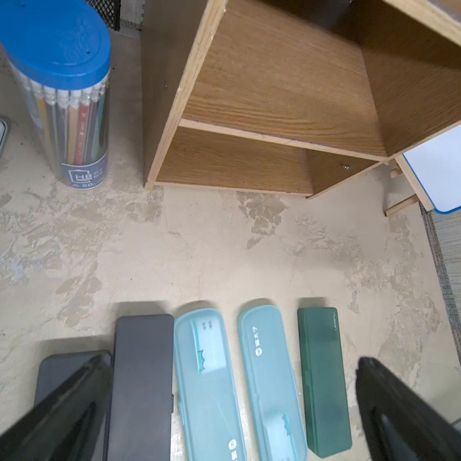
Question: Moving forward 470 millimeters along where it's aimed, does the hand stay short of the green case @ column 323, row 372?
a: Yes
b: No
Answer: b

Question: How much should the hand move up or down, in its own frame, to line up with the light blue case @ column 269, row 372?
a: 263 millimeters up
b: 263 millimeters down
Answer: b

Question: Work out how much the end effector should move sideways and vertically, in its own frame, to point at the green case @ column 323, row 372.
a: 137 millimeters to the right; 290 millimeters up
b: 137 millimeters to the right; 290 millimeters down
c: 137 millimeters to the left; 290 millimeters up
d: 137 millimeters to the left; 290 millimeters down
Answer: b

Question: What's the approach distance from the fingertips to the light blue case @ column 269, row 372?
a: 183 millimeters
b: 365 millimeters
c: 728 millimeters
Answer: a

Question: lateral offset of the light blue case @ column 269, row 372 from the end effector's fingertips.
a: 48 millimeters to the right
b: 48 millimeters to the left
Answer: a

